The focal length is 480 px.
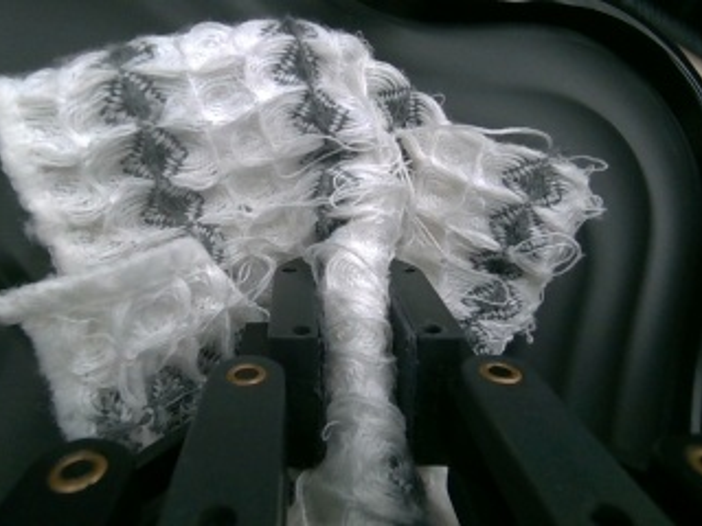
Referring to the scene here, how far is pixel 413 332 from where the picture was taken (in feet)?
0.265

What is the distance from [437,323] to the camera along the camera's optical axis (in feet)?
0.274

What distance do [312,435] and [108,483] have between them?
0.117ft

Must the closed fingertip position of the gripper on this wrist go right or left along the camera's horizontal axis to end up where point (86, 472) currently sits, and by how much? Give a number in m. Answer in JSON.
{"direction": "left", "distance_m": 0.030}

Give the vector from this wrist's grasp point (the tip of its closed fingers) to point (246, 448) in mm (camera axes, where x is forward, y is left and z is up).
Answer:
(-57, 10, -14)

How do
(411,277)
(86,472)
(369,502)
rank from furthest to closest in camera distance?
(411,277) → (369,502) → (86,472)

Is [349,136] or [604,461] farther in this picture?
[349,136]

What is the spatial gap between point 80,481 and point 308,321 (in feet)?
0.139

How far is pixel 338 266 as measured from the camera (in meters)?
0.096

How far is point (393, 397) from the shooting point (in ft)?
0.281

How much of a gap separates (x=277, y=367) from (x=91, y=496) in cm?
3.0

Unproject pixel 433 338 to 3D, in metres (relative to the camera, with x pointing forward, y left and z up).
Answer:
(0.079, -0.013, -0.012)

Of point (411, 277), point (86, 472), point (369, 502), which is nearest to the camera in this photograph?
point (86, 472)

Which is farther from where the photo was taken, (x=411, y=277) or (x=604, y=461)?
(x=411, y=277)

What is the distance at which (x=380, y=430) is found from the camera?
8.2 cm

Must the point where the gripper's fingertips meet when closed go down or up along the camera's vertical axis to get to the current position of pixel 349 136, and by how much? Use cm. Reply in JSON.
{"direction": "up", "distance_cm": 3.9}

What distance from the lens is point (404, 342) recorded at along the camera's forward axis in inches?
3.31

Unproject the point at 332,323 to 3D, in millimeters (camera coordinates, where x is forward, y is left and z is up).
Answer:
(90, 4, -11)

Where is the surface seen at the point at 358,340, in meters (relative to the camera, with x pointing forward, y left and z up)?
(0.088, -0.001, -0.014)

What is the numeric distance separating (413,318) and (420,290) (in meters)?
0.012

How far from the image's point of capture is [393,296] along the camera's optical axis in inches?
3.68

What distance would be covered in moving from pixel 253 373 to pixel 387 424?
26 millimetres

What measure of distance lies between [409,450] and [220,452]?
0.126 ft

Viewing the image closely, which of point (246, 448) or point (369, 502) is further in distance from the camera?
point (369, 502)

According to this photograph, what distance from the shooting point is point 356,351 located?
8.7 cm

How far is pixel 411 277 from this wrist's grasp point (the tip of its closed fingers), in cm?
1.9

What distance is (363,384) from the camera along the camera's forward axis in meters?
0.085
